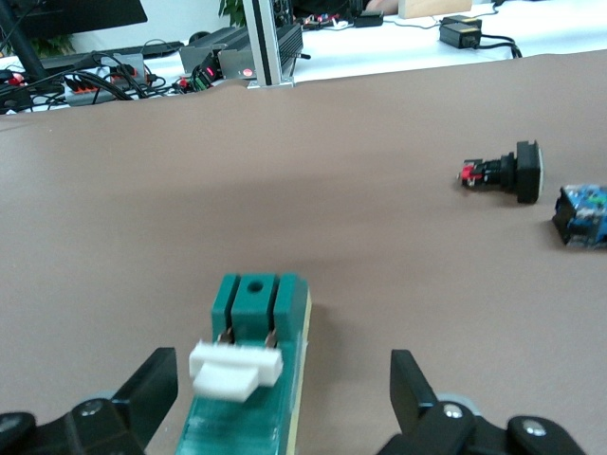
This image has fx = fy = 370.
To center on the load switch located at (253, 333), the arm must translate left.
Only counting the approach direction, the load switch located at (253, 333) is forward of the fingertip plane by 0.019m.
